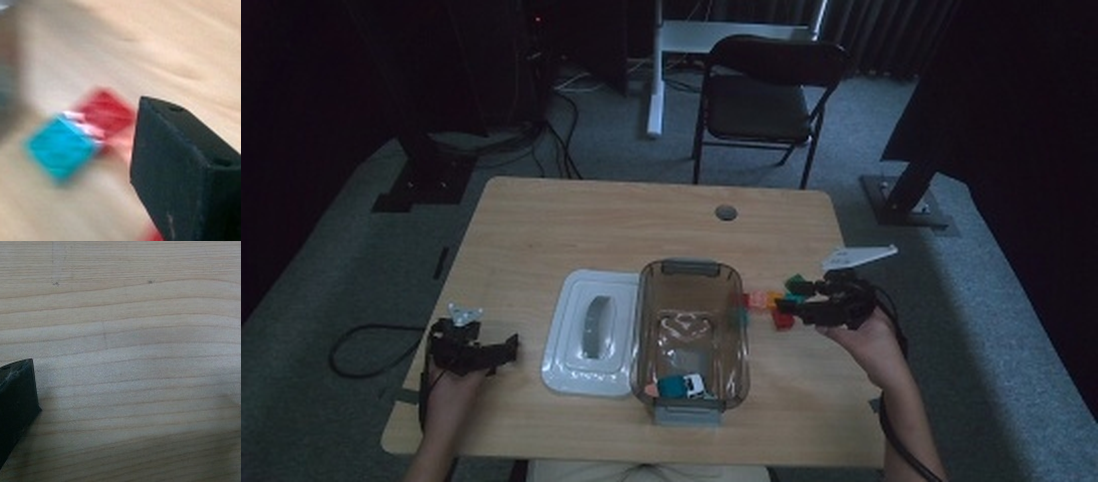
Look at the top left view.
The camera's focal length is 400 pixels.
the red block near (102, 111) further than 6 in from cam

yes

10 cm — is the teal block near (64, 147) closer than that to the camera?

no

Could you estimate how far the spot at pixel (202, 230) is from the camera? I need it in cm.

8.0 cm.

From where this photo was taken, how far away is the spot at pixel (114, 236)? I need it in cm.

Somewhere near 23.4 cm.

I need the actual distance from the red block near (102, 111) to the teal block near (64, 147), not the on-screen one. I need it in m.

Around 0.033 m, point to point.

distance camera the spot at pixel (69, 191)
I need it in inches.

Close to 9.6 in.

